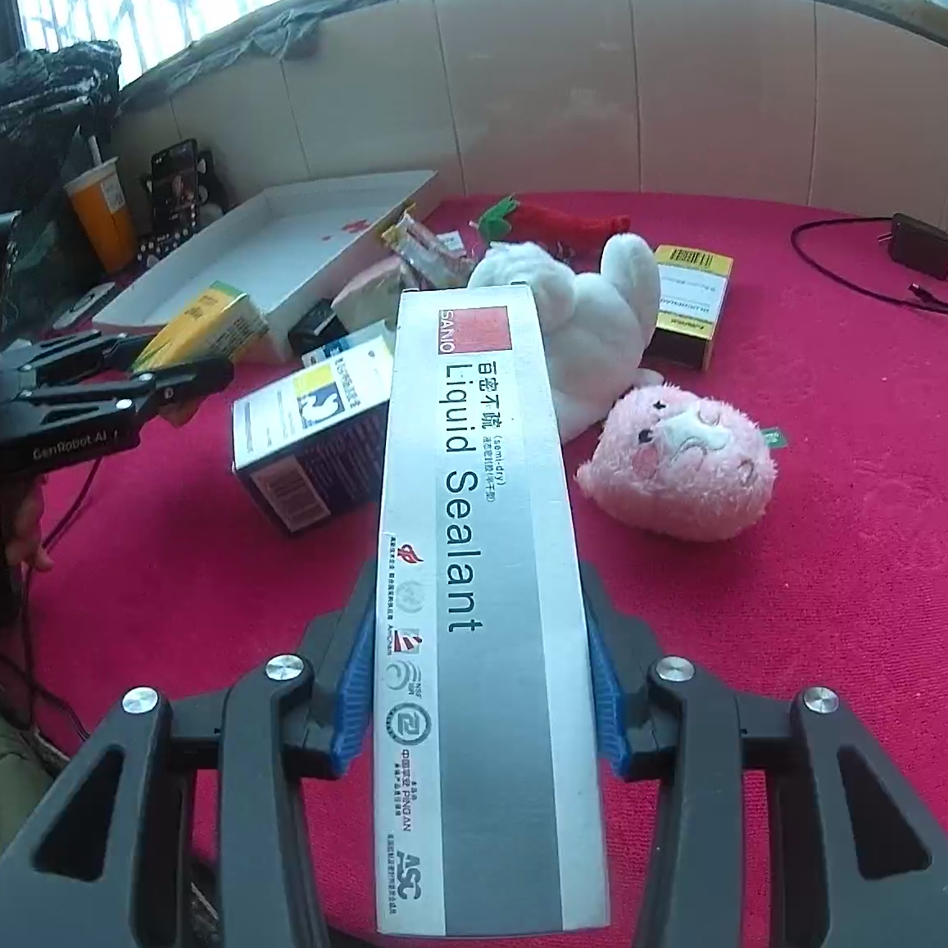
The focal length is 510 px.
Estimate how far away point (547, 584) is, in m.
0.10
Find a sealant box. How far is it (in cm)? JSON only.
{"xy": [483, 712], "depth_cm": 8.0}
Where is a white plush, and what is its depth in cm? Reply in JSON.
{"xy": [597, 320], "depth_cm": 21.5}
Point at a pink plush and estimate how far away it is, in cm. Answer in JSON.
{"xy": [683, 464], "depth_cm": 16.7}
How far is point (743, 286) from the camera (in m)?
0.32
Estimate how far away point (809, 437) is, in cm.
21.4
